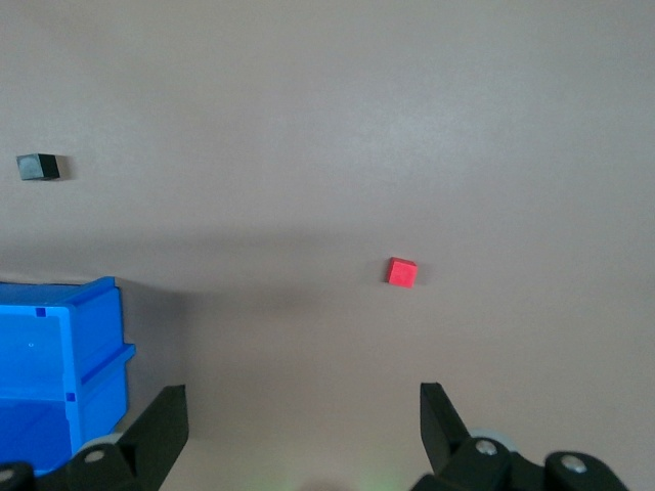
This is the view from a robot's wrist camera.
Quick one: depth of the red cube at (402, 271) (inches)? 23 inches
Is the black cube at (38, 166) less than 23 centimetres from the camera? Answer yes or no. No
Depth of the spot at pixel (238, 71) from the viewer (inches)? 23 inches
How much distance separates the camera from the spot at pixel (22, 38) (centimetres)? 58 centimetres
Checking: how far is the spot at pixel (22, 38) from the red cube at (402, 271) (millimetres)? 660 millimetres
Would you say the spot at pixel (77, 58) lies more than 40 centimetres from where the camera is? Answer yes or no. Yes
